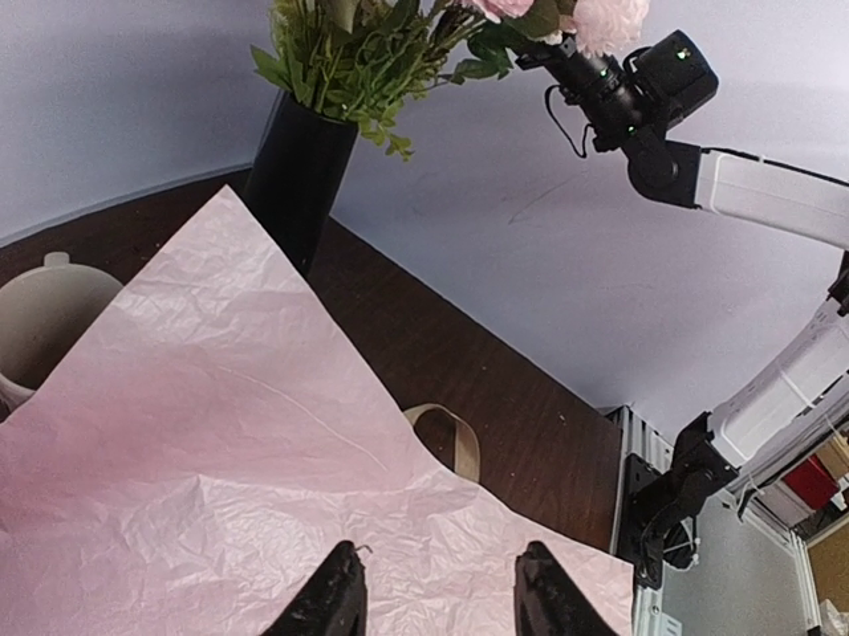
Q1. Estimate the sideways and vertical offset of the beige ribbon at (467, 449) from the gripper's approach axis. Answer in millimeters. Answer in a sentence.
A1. Shift 28 mm right and 201 mm down.

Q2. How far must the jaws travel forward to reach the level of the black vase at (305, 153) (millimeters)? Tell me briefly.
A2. About 307 mm, forward only.

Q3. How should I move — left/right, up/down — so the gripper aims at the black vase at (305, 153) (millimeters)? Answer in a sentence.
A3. Translate 112 mm left and 82 mm up.

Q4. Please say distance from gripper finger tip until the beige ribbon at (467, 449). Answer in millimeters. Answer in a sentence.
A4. I estimate 351 mm.

